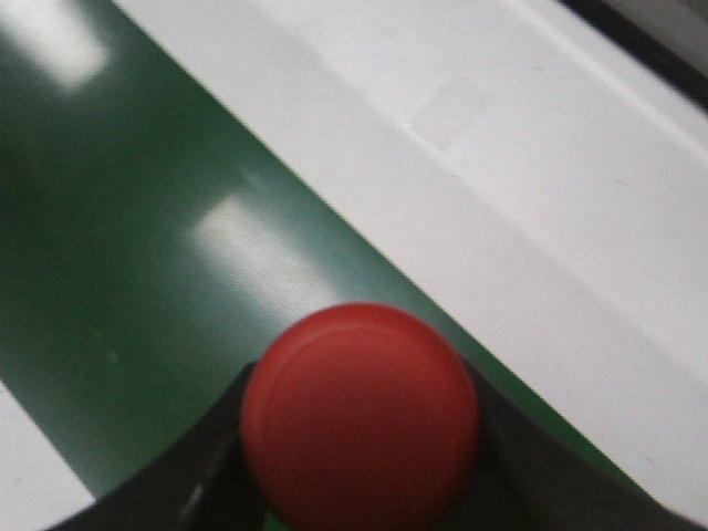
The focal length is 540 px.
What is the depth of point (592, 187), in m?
0.306
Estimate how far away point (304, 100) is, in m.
0.329
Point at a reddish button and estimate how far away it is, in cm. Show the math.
Pixel: (360, 419)
Opposite edges: (242, 417), (478, 417)
Size in the image = 478 - 242 = 236 px
Actual size ~ 3.7 cm
Depth = focal length * actual size / size in the image = 540 * 3.7 / 236 = 8.5 cm
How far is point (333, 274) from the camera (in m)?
0.230
